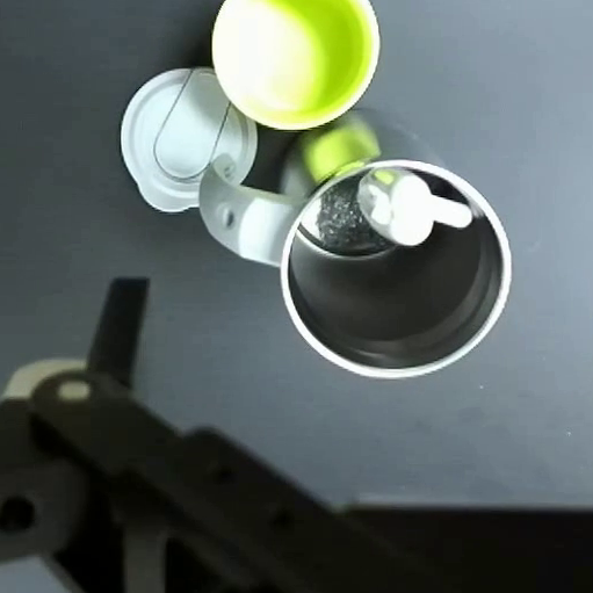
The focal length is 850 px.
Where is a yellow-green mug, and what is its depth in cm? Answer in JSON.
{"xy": [295, 44], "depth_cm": 51.7}
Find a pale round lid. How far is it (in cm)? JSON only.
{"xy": [185, 138], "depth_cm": 53.5}
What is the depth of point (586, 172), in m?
0.528
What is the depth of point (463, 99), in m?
0.525
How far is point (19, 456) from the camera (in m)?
0.111
